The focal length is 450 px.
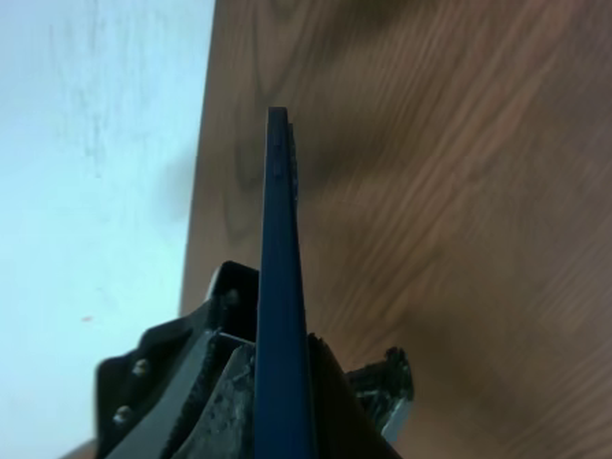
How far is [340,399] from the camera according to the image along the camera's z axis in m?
0.07

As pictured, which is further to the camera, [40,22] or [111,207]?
[111,207]

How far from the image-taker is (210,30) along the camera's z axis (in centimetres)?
50.5

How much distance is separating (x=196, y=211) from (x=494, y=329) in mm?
431

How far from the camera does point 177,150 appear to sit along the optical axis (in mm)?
572

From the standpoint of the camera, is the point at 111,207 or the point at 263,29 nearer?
the point at 263,29

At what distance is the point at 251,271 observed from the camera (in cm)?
25.3

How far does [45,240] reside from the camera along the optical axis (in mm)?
504

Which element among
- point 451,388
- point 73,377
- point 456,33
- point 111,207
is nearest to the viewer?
point 456,33

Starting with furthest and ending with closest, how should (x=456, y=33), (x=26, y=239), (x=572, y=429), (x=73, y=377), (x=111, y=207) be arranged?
(x=73, y=377) > (x=111, y=207) > (x=26, y=239) > (x=572, y=429) > (x=456, y=33)

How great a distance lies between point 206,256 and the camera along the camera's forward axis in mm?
672

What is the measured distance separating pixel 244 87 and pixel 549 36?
1.011ft

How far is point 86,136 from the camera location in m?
0.47

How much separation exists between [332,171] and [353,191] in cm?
3.1

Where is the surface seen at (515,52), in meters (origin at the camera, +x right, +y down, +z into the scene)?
(0.142, -0.120, 0.310)

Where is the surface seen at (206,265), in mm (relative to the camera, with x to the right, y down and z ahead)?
(-155, 55, 679)

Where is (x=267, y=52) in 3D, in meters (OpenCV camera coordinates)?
(-0.041, -0.185, 0.460)

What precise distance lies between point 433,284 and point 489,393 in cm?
10.9

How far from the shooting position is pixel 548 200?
32.7 cm

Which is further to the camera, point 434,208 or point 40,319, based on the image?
point 40,319

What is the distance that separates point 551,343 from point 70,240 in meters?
0.52

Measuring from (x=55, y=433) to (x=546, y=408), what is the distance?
75.5 cm

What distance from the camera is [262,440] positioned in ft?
0.20
